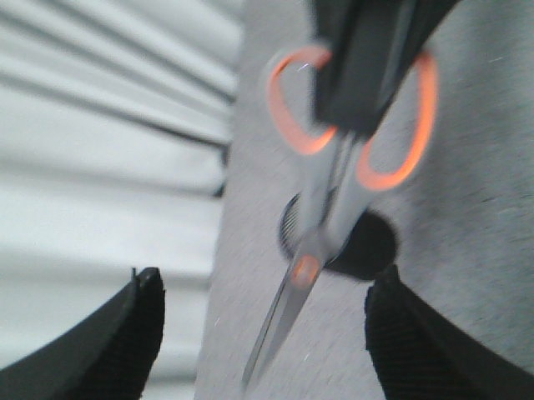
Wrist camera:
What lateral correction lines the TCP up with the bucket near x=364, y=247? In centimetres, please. right: 10.3
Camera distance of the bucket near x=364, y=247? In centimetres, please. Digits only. 42.1
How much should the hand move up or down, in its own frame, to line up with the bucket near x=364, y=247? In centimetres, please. down: 13.7
